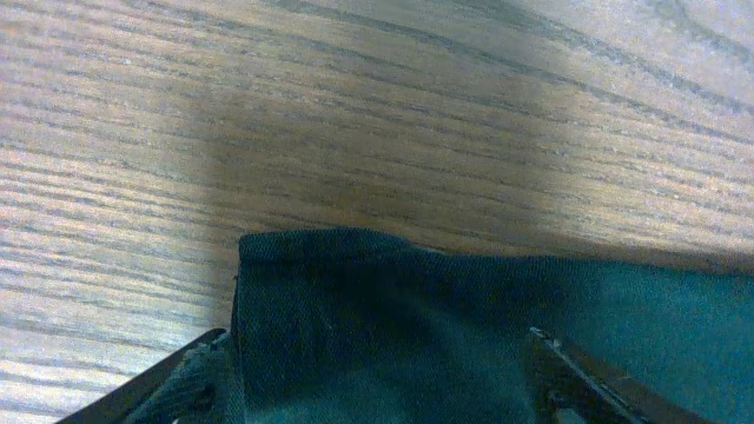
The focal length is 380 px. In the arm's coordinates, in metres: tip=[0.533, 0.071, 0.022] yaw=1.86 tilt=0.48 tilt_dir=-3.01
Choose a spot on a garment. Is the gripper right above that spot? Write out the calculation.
Garment: pixel (381, 324)
Spot straight below the gripper: (370, 322)
Error right in the image ≈ 0.004 m
Error up in the image ≈ -0.001 m
Image right, in the arm's axes = (cos(yaw), sin(yaw)) = (cos(1.86), sin(1.86)) = (-0.285, 0.958)
Image up, in the arm's axes = (-sin(yaw), cos(yaw)) = (-0.958, -0.285)
Move = error right × image right + error up × image up = 0.004 × (-0.285, 0.958) + (-0.001) × (-0.958, -0.285) = (0.000, 0.004) m
Goal = tip + move = (0.533, 0.071) + (0.000, 0.004) = (0.533, 0.075) m
Distance to move = √(0.000² + 0.004²) = 0.004 m
Lined up (within 0.02 m)? 0.004 < 0.02, so yes
